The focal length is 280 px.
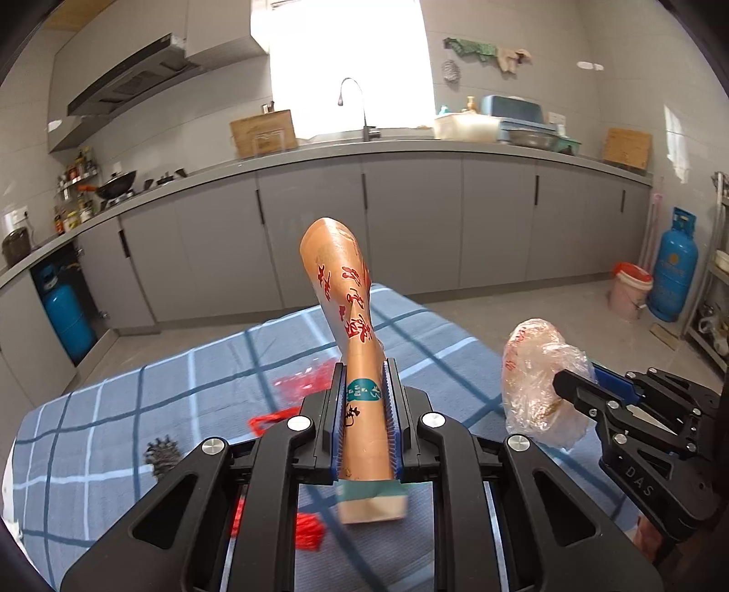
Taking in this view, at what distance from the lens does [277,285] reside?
124.4 centimetres

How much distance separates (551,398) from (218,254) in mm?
1291

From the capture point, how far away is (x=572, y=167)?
3.317ft

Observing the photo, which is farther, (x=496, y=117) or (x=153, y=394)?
(x=496, y=117)

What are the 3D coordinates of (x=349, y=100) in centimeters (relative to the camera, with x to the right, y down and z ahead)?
(-6.5, -109.7, 127.3)

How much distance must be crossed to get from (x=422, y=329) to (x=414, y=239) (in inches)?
33.09

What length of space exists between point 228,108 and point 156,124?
555 mm

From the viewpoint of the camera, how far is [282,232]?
3.700ft

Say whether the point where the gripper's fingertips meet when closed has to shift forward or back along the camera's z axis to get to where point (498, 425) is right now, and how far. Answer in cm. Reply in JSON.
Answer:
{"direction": "forward", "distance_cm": 12.4}

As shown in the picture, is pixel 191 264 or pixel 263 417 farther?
pixel 191 264

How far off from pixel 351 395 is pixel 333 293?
0.057 m

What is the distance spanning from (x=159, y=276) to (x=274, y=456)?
4.913ft

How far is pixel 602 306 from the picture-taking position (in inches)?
45.44

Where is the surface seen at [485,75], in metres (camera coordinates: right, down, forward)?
(0.786, -1.411, 1.220)

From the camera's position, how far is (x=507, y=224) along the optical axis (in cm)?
116.5

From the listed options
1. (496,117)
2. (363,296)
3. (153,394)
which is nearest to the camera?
(363,296)

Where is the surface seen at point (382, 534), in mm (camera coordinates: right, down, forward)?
(18, 196, 173)

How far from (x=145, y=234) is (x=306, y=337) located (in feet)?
3.982

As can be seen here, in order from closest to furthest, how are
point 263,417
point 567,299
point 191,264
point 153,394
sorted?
point 263,417, point 153,394, point 191,264, point 567,299

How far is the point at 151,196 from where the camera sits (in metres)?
0.962

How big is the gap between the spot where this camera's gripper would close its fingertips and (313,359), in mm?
260

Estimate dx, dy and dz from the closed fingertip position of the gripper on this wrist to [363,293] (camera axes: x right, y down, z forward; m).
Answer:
(0.001, -0.038, 0.007)

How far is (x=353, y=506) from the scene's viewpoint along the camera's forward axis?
0.162 metres

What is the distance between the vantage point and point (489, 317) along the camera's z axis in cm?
122.1

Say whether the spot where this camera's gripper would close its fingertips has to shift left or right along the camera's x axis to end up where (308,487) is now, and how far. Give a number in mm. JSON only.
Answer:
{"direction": "left", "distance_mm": 49}

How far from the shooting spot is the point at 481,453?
6.6 centimetres

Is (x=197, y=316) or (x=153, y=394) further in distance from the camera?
(x=197, y=316)
